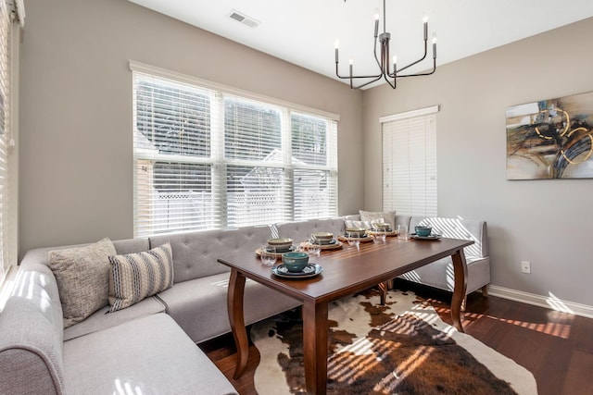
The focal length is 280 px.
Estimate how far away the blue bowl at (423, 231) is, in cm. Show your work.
Opposite edges: (414, 230), (431, 231)
Real size ≈ 14.6 cm
Size in pixels = √((431 - 414)² + (231 - 230)²) = 17 px
Distance = focal length × real size / size in pixels = 280 × 14.6 / 17 = 240.5 cm
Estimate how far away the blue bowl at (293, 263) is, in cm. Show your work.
Opposite edges: (282, 260), (308, 260)
Real size ≈ 13.6 cm
Size in pixels = 308 - 282 = 26 px
Distance = focal length × real size / size in pixels = 280 × 13.6 / 26 = 146.5 cm
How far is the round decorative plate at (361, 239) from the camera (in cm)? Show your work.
Opposite edges: (337, 238), (373, 238)
Real size ≈ 29.0 cm
Size in pixels = 373 - 337 = 36 px
Distance = focal length × real size / size in pixels = 280 × 29.0 / 36 = 225.6 cm
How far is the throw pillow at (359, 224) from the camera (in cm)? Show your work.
Opposite edges: (344, 223), (371, 225)
Real size ≈ 35.0 cm
Size in pixels = √((371 - 344)² + (225 - 223)²) = 27 px
Distance = focal length × real size / size in pixels = 280 × 35.0 / 27 = 363.0 cm
